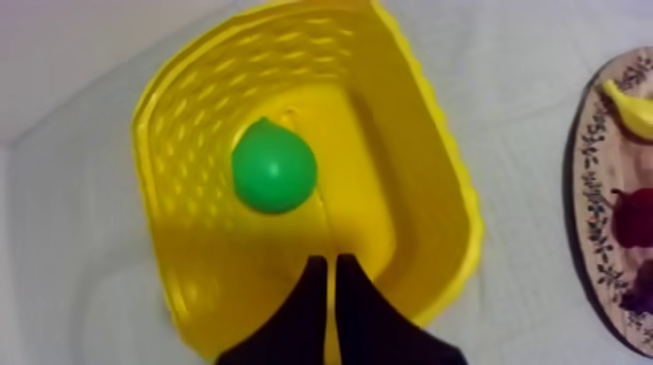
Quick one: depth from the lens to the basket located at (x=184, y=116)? 28.0 centimetres.
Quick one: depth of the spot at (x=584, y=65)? 29.5 centimetres.
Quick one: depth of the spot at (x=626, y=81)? 27.2 centimetres.
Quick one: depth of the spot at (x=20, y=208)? 40.4 centimetres.
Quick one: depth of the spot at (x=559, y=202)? 28.1 centimetres.
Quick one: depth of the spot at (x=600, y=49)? 29.3 centimetres.
